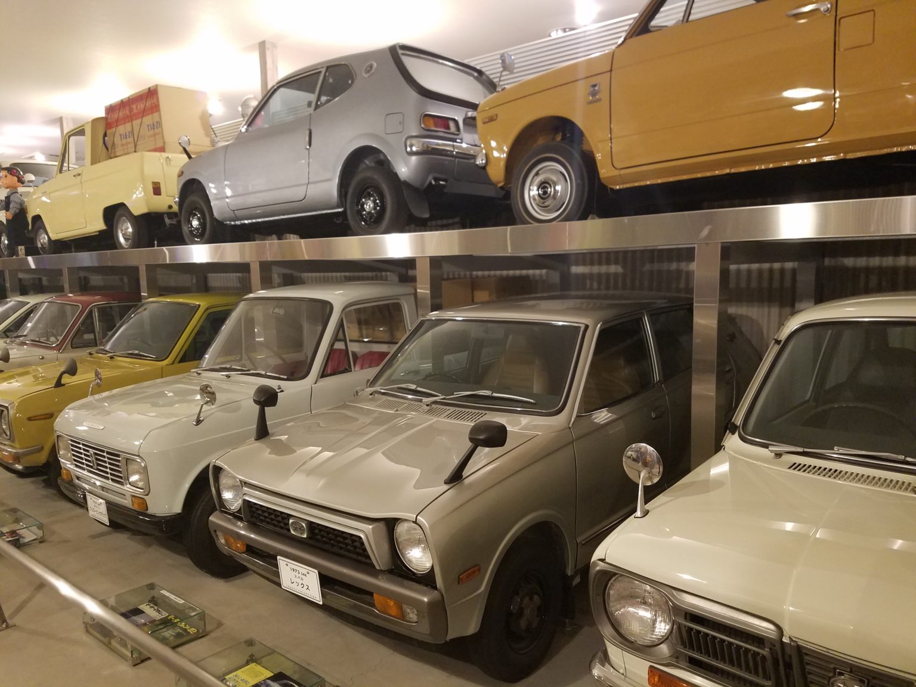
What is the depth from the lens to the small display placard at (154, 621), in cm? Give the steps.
Edge pixels: (83, 618), (207, 632)
Actual size parallel to the image plane ≈ 50.1 cm
Size in the image = √((207 - 83)² + (632 - 618)²) = 125 px
Focal length ≈ 690 px
Distance = focal length · actual size / size in the image = 690 · 50.1 / 125 = 276.6 cm
